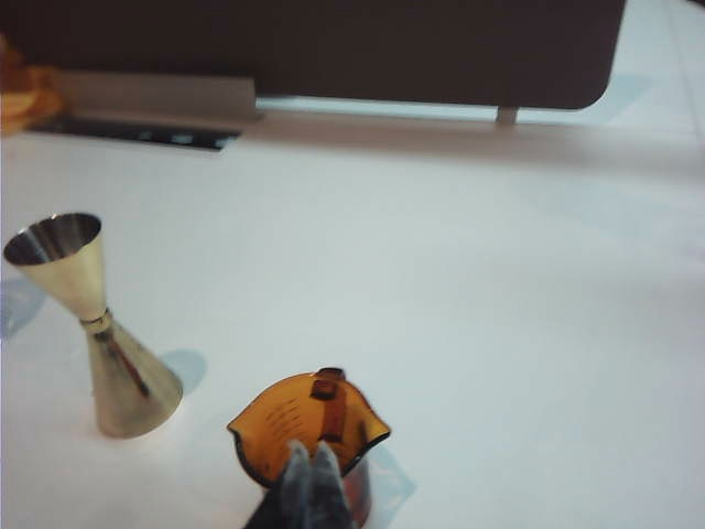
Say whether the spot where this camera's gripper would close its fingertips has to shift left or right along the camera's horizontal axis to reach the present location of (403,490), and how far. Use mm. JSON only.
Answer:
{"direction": "right", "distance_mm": 32}

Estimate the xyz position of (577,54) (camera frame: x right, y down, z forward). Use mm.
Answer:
(223, -212, 514)

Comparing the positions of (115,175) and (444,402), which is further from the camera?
(115,175)

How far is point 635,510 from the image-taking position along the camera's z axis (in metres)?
0.24

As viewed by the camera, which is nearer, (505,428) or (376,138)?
(505,428)

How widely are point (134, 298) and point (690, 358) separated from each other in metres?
0.39

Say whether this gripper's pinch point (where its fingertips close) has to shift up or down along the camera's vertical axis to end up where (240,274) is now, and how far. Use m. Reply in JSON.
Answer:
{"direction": "up", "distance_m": 0.027}

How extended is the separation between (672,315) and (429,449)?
191mm

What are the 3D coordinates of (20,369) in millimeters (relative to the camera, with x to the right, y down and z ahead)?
(-235, 74, 348)

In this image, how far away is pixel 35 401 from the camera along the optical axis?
324mm

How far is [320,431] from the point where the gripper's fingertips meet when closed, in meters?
0.16

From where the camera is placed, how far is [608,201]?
0.45 m

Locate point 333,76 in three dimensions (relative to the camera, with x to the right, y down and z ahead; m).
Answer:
(-0.032, -0.232, 0.627)

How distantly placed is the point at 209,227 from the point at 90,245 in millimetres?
239

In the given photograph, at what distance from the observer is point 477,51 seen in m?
0.55

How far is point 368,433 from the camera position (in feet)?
0.71

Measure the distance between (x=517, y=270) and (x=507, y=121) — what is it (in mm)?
277

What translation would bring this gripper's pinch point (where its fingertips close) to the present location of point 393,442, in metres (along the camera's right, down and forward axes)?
(0.028, 0.062, 0.181)

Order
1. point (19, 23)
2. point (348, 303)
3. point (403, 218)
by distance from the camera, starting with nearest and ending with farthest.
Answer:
point (348, 303)
point (403, 218)
point (19, 23)

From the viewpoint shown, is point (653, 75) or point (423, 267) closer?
point (423, 267)

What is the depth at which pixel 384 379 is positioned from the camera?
31.2 cm

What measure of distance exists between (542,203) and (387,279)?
0.17 metres

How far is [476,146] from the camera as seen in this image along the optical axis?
560mm

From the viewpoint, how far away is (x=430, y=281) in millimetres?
383

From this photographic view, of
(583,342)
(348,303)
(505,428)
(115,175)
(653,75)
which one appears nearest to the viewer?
(505,428)

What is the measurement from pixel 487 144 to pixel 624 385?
336mm

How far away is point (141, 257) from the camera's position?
1.462 feet
